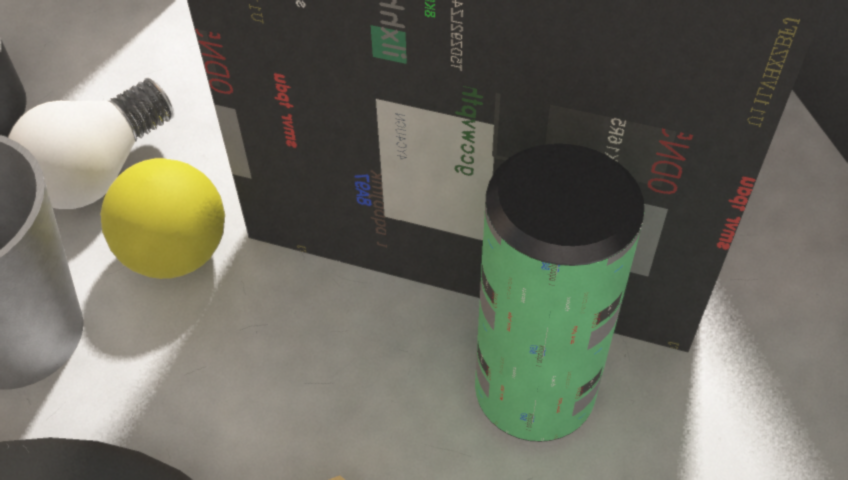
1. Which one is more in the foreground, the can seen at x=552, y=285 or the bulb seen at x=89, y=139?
The can.
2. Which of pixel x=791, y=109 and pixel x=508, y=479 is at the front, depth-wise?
Pixel x=508, y=479.
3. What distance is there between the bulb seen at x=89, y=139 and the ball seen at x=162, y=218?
71 mm.
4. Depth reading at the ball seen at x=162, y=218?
418 mm.
